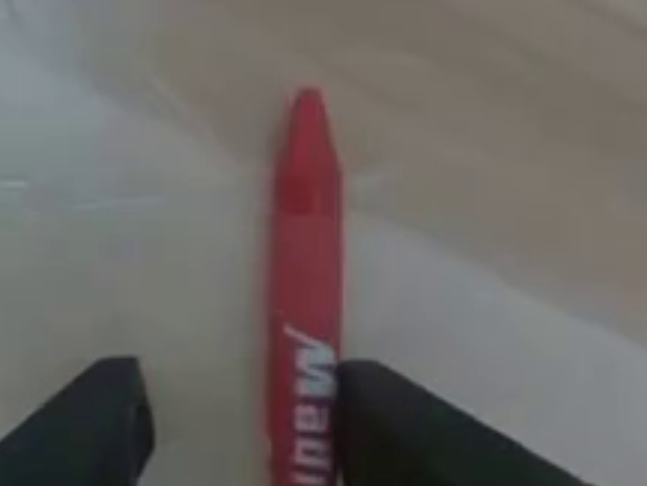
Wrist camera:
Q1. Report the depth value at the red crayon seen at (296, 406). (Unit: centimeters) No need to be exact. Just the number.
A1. 11

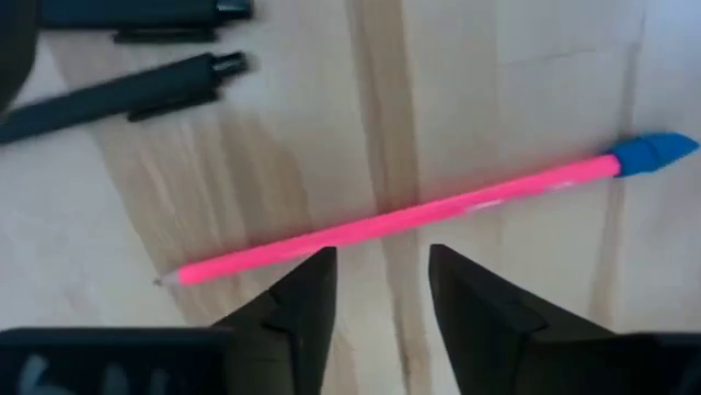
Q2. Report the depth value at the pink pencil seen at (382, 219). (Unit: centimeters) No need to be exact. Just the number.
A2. 12

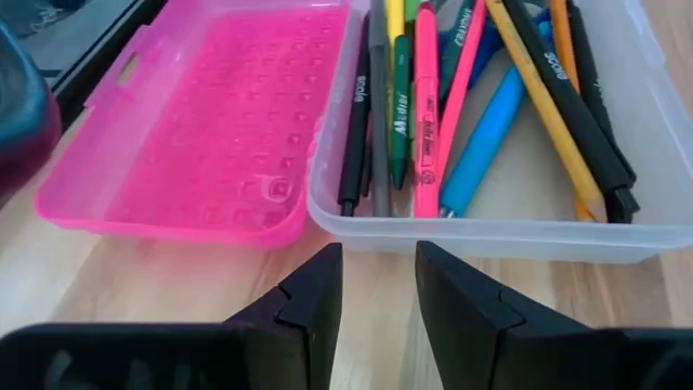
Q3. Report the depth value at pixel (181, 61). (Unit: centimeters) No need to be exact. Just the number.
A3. 25

